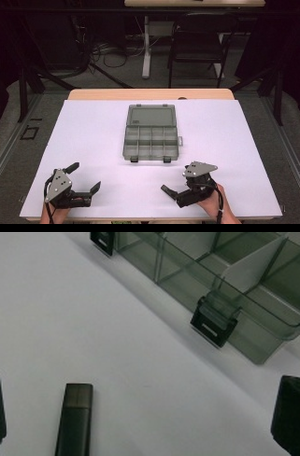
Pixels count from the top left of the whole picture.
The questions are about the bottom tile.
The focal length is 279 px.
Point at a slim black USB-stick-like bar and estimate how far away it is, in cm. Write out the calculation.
Position in the image: (72, 439)
Edge pixels: (58, 439), (90, 441)
Size in pixels = √((90 - 58)² + (441 - 439)²) = 32 px
True size ≈ 1.6 cm
Depth = focal length · true size / size in pixels = 279 · 1.6 / 32 = 14.0 cm
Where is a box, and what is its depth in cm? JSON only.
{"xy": [253, 276], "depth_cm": 19.3}
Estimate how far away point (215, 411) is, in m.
0.161
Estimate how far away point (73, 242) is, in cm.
24.3
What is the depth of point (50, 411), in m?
0.161
